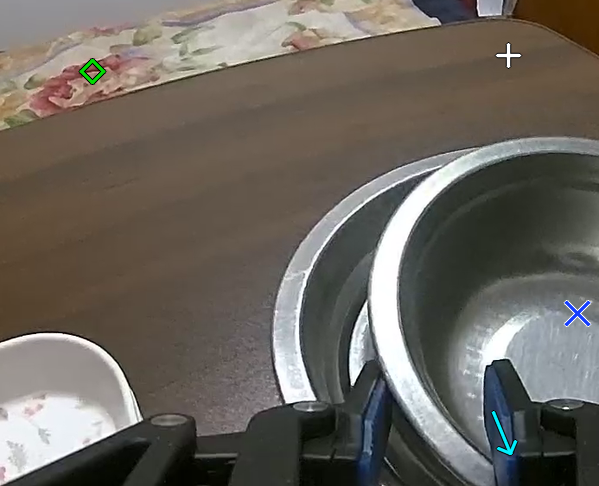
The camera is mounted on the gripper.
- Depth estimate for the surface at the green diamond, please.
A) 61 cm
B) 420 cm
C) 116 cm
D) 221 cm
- C
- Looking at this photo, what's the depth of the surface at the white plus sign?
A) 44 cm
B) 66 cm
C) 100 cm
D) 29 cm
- A
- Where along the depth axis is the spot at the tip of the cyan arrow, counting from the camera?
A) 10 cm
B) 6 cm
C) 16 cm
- A
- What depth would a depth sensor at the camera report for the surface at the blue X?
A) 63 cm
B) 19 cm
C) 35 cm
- B
